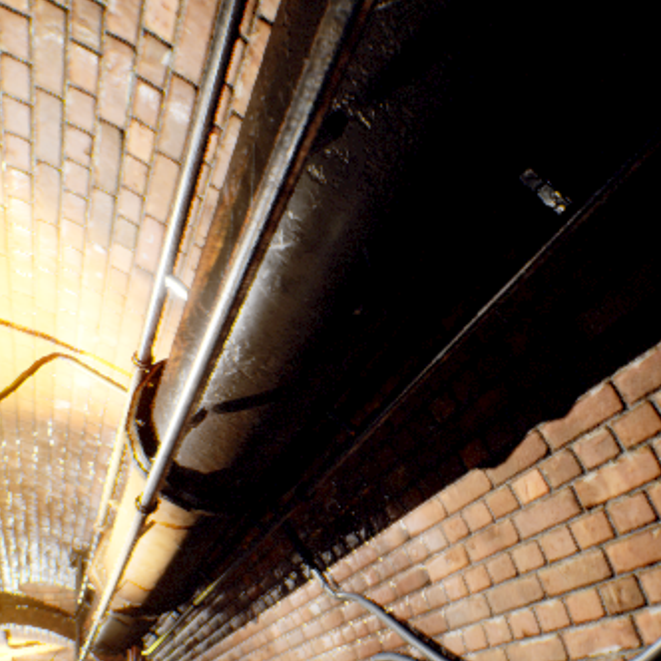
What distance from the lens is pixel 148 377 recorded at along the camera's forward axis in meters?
2.26

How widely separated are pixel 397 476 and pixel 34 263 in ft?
5.68

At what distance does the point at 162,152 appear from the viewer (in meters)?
2.22

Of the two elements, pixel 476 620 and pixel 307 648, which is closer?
pixel 476 620

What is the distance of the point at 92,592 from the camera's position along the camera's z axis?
6066 millimetres

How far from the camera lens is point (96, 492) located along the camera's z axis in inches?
194

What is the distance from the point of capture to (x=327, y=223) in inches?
43.1

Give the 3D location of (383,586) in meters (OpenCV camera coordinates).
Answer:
(0.24, 1.13, 2.74)

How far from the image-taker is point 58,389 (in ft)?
12.4

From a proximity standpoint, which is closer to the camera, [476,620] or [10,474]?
[476,620]

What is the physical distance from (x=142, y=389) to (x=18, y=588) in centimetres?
728

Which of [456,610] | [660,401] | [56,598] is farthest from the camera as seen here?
[56,598]

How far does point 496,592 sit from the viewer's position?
2041 mm

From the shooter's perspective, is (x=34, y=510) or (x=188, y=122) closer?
(x=188, y=122)

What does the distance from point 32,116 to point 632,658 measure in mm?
2386

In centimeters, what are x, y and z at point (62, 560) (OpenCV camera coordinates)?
(-255, 229, 675)

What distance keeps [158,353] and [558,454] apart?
2.03 meters

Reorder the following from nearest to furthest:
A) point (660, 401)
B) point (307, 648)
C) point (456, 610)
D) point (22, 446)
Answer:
point (660, 401) → point (456, 610) → point (307, 648) → point (22, 446)

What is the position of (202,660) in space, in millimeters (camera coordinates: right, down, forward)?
(-1106, 2984, 5875)

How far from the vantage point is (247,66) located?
6.08 feet

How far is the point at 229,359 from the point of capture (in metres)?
1.51

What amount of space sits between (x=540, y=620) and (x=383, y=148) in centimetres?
159

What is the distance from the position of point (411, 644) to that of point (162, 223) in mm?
1859
